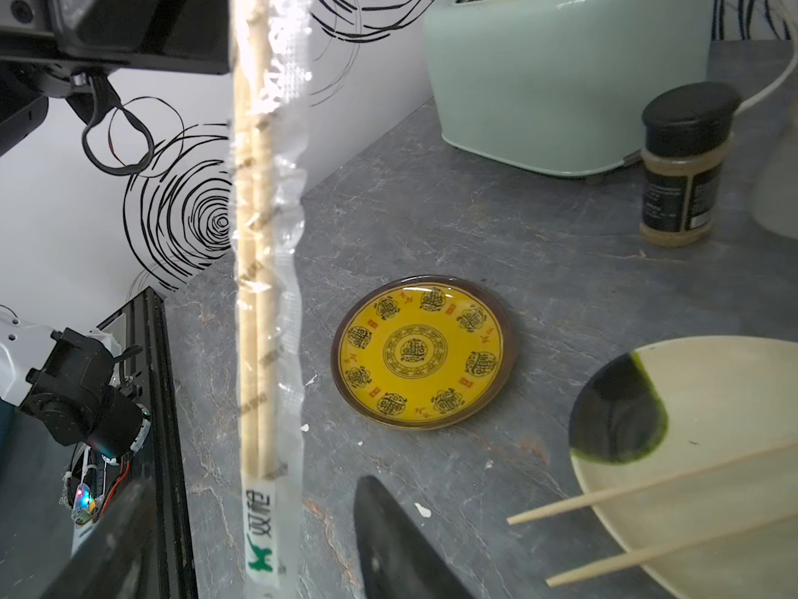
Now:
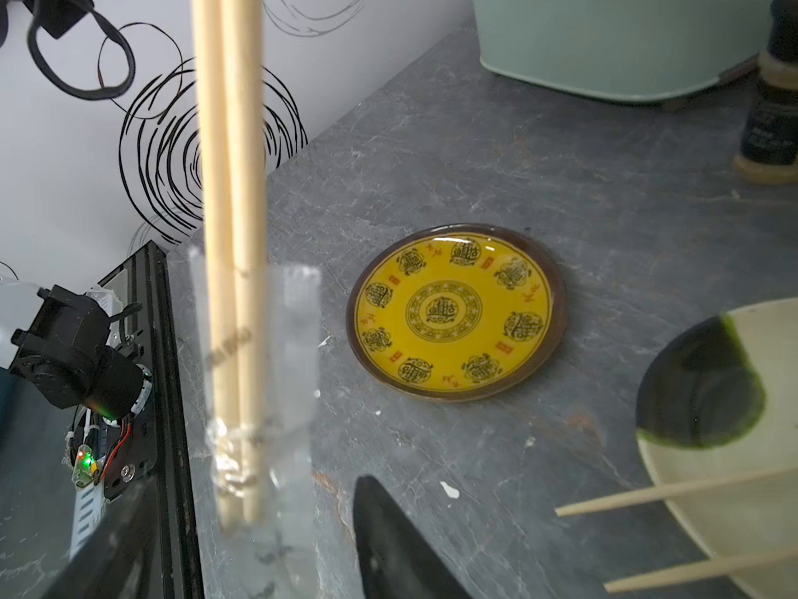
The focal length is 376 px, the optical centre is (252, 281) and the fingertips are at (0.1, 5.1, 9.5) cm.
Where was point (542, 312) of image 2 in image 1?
[495, 351]
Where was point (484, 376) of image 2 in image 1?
[449, 407]
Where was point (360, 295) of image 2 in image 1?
[343, 337]
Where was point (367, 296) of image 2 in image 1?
[349, 339]
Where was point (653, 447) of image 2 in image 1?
[583, 463]
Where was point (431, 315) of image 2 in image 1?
[405, 355]
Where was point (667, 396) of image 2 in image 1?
[591, 421]
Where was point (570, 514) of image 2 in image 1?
[519, 522]
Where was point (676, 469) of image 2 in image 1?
[601, 481]
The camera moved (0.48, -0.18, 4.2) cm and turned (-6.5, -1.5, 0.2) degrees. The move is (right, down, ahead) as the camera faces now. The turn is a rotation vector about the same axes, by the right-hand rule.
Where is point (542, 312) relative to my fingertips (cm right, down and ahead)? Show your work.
Same point in image 1: (495, 351)
Lens distortion: small
With the camera's turn undone = (495, 351) rotated by (6.5, 1.5, -0.2) degrees = (506, 308)
Parallax in x = 506 - 542 = -36 px
Pixels from centre = 506 - 252 = 254 px
Depth = (focal length · move right - pixels from centre · move ahead) / parallax = (376 · 0.48 - 254 · 4.2) / (-36) = (180.48 - 1066.8) / (-36) = -886.32 / (-36) = 24.6 cm
Right of the camera = (x - centre x) · depth / focal length = (542 - 252) · 24.6 / 376 = 19.0 cm
Down from the camera = (y - centre y) · depth / focal length = (312 - 281) · 24.6 / 376 = 2.0 cm
From the fingertips = (right, down, depth) - fingertips = (19.0, 2.0, 24.6) - (0.1, 5.1, 9.5) = (18.9, -3.1, 15.1) cm
Between the fingers? no
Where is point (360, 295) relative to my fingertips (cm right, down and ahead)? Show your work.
Same point in image 1: (343, 337)
Lens distortion: small
With the camera's turn undone = (343, 337) rotated by (6.5, 1.5, -0.2) degrees = (353, 294)
Parallax in x = 353 - 360 = -7 px, too small to triangulate
Estimated depth ≈ 34.0 cm
Right of the camera = (x - centre x) · depth / focal length = (360 - 252) · 34.0 / 376 = 9.8 cm
Down from the camera = (y - centre y) · depth / focal length = (295 - 281) · 34.0 / 376 = 1.3 cm
From the fingertips = (right, down, depth) - fingertips = (9.8, 1.3, 34.0) - (0.1, 5.1, 9.5) = (9.7, -3.8, 24.5) cm
Between the fingers? no
